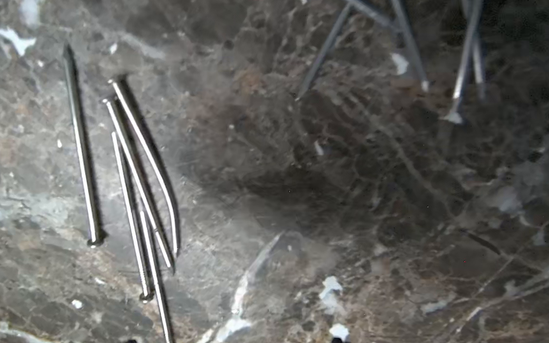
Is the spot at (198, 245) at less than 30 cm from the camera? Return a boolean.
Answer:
true
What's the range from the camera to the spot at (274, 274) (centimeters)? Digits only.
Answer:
14.5
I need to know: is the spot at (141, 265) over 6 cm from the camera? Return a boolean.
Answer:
true
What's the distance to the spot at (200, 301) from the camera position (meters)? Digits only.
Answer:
0.145
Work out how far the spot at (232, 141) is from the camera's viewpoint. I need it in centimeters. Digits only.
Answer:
12.7
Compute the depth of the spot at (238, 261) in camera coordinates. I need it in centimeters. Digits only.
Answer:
14.1
